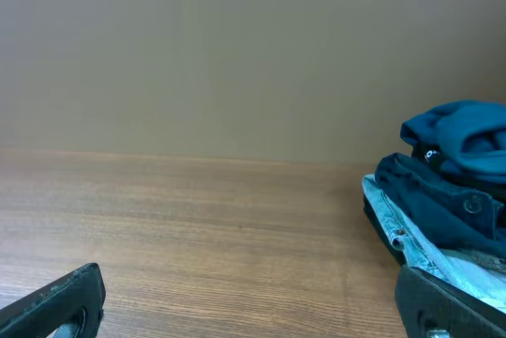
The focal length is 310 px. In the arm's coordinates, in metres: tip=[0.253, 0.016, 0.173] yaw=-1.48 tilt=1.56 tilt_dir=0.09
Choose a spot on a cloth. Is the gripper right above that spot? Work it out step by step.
Cloth: at (452, 210)
Going straight down, the gripper lands: below the image
Error right in the image ≈ 0.194 m
Error up in the image ≈ 0.184 m
Image right, in the arm's axes = (cos(yaw), sin(yaw)) = (cos(-1.48), sin(-1.48)) = (0.091, -0.996)
Image up, in the arm's axes = (-sin(yaw), cos(yaw)) = (0.996, 0.091)
Move = error right · image right + error up · image up = 0.194 · (0.091, -0.996) + 0.184 · (0.996, 0.091) = (0.201, -0.176) m
New position = tip + move = (0.253, 0.016) + (0.201, -0.176) = (0.454, -0.160) m
Distance to move = √(0.201² + (-0.176)²) = 0.267 m
Lined up (within 0.02 m)? 0.267 ≥ 0.02, so no
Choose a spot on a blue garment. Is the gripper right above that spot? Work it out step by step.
Blue garment: at (485, 135)
Going straight down, the gripper lands: below the image
Error right in the image ≈ 0.241 m
Error up in the image ≈ 0.236 m
Image right, in the arm's axes = (cos(yaw), sin(yaw)) = (cos(-1.48), sin(-1.48)) = (0.091, -0.996)
Image up, in the arm's axes = (-sin(yaw), cos(yaw)) = (0.996, 0.091)
Move = error right · image right + error up · image up = 0.241 · (0.091, -0.996) + 0.236 · (0.996, 0.091) = (0.257, -0.219) m
New position = tip + move = (0.253, 0.016) + (0.257, -0.219) = (0.510, -0.203) m
Distance to move = √(0.257² + (-0.219)²) = 0.338 m
Lined up (within 0.02 m)? 0.338 ≥ 0.02, so no
